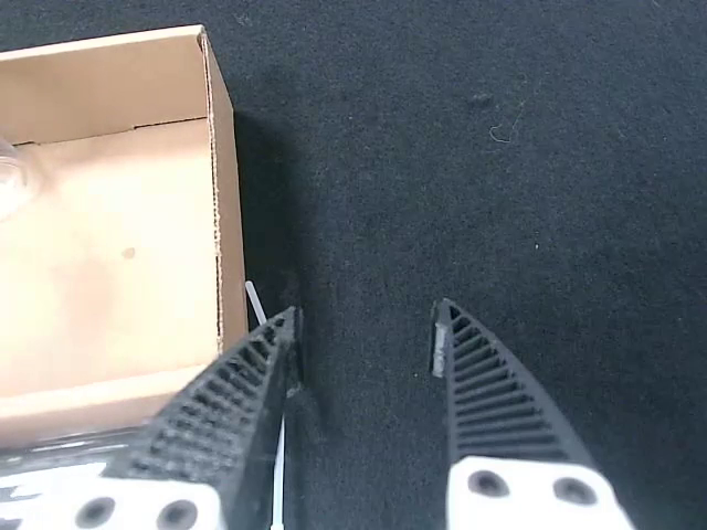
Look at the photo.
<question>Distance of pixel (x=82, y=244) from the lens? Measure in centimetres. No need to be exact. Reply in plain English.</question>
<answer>In camera coordinates, pixel (x=82, y=244) has a depth of 22 centimetres.</answer>
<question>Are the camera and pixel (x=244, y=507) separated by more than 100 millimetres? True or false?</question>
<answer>false</answer>
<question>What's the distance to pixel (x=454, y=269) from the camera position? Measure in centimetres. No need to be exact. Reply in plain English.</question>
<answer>From where the picture was taken, pixel (x=454, y=269) is about 21 centimetres away.</answer>
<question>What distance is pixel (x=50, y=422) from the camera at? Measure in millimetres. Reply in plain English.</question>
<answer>From the viewpoint of this photo, pixel (x=50, y=422) is 155 millimetres away.</answer>
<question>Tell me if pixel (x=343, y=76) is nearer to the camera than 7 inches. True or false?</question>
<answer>false</answer>
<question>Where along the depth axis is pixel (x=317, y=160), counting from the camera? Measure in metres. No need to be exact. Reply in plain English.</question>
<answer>In camera coordinates, pixel (x=317, y=160) has a depth of 0.24 metres.</answer>
